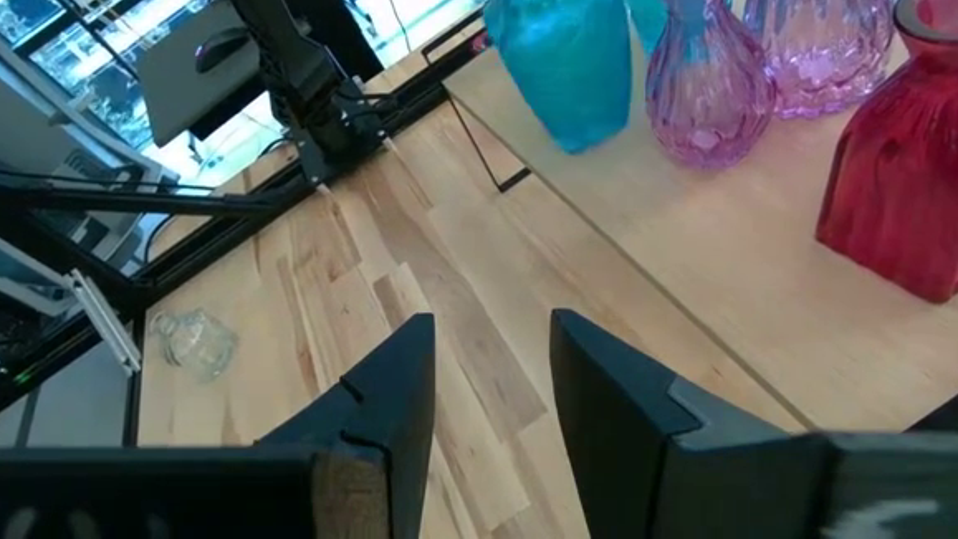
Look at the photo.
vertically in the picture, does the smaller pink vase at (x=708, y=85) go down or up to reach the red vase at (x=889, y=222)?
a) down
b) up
a
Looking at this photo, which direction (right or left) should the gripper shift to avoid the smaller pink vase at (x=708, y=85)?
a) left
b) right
a
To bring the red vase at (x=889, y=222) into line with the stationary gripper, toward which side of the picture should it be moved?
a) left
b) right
a
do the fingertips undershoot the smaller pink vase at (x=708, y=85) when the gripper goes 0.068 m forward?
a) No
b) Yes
b
